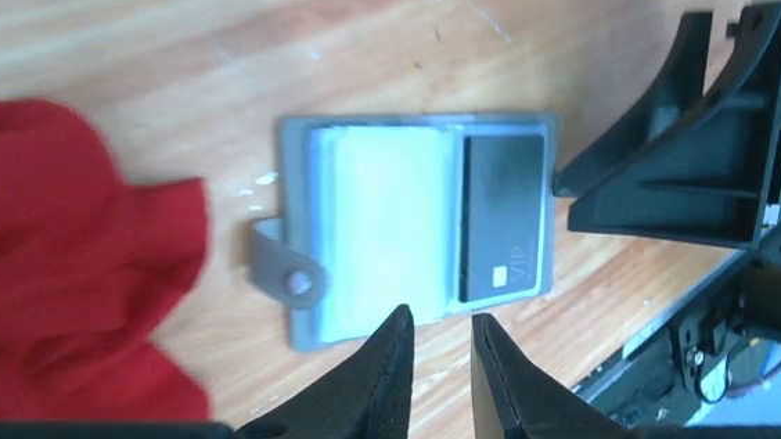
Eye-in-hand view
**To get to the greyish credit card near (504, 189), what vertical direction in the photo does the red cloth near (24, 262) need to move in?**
up

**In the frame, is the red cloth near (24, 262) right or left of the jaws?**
left

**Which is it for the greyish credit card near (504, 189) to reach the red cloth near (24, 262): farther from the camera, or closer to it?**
closer

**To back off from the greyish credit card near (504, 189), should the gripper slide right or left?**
left

